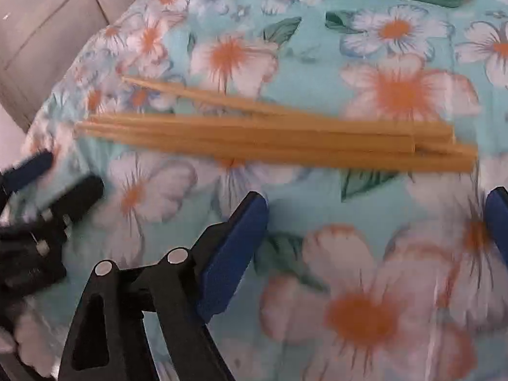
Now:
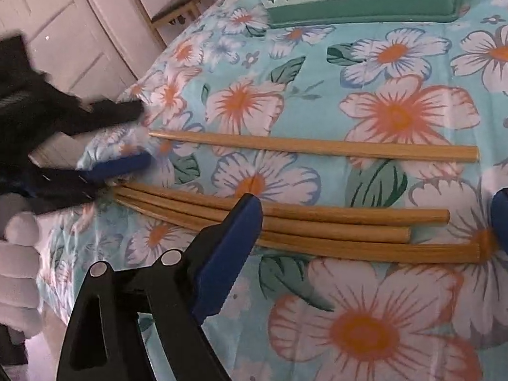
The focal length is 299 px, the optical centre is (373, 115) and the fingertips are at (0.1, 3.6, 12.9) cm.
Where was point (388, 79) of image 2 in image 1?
[391, 54]
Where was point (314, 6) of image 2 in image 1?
out of view
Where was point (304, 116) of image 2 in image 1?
[299, 80]
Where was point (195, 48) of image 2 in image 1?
out of view
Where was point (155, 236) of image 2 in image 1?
[128, 198]
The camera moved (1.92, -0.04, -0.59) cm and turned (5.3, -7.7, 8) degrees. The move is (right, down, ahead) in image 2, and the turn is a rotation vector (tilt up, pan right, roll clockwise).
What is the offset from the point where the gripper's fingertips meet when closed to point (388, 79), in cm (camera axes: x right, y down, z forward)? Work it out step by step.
In image 1: (391, 54)
Lens distortion: small
With the camera's turn undone = (391, 54) rotated by (-5.3, 7.7, -8) degrees = (424, 77)
Shift in x = 424 - 388 = 36 px
Pixels from centre = 424 - 373 = 51 px
Depth = (focal length * move right - pixels from centre * move ahead) / shift = (299 * 1.92 - 51 * (-0.59)) / 36 = (574.08 - (-30.09)) / 36 = 604.17 / 36 = 16.8 cm
Right of the camera = (x - centre x) * depth / focal length = (388 - 373) * 16.8 / 299 = 0.8 cm
Down from the camera = (y - centre y) * depth / focal length = (79 - 115) * 16.8 / 299 = -2.0 cm
From the fingertips = (right, down, depth) - fingertips = (0.8, -2.0, 16.8) - (0.1, 3.6, 12.9) = (0.7, -5.6, 3.9) cm
Would closing now pinch that exact spot? no
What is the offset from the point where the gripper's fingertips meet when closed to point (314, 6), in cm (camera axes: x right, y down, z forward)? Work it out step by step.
In image 1: out of view, so can't triangulate
Depth ~ 24.6 cm
Right of the camera ~ -5.2 cm
Down from the camera ~ -9.6 cm
From the fingertips = (right, down, depth) - fingertips = (-5.2, -9.6, 24.6) - (0.1, 3.6, 12.9) = (-5.3, -13.2, 11.7) cm
Would closing now pinch that exact spot? no
